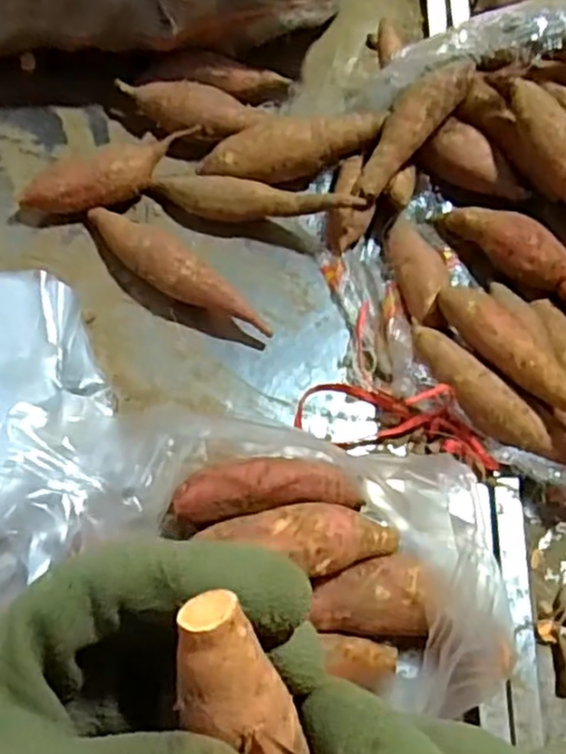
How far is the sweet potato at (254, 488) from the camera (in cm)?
50.9
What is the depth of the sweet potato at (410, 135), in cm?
60.6
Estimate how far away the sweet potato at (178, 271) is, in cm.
59.0
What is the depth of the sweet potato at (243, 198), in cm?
61.2
